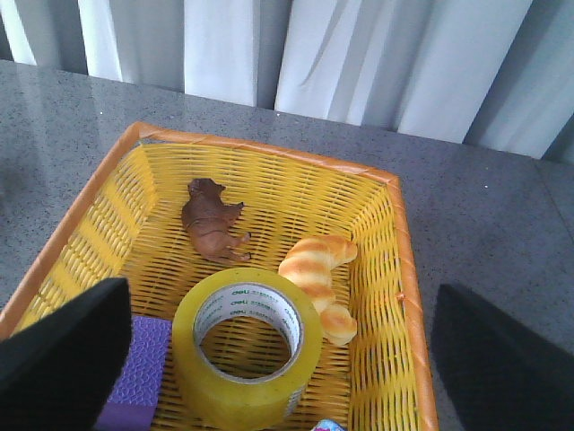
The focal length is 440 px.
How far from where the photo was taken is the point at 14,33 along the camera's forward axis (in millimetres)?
590

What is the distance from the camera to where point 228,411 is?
294mm

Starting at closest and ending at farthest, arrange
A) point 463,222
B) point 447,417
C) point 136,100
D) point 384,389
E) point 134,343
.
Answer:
point 134,343 < point 384,389 < point 447,417 < point 463,222 < point 136,100

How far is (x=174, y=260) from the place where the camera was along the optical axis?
0.42 m

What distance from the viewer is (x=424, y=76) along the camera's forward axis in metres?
0.58

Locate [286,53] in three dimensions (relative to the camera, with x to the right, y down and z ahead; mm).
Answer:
(3, -198, 579)

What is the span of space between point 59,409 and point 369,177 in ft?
1.37

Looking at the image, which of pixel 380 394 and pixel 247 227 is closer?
pixel 380 394

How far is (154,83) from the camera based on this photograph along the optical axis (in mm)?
646

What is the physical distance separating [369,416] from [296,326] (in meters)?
0.08

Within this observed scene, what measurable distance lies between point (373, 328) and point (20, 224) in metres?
0.34

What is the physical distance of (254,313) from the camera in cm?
38.5

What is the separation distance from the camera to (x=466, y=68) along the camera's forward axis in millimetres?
564

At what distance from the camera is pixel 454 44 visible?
21.36 inches

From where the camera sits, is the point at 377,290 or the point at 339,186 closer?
the point at 377,290

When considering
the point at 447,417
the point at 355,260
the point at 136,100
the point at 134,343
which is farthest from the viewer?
the point at 136,100

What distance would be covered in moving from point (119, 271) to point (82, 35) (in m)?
0.38

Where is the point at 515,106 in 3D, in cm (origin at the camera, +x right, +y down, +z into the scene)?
(31.5, -13.5, 60.8)

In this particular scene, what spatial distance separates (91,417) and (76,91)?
586mm

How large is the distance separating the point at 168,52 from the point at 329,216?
341 millimetres

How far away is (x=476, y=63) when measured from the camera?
0.56m

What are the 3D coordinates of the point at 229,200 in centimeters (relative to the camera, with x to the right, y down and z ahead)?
(-5.8, -0.5, 46.3)

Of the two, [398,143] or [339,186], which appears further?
[398,143]
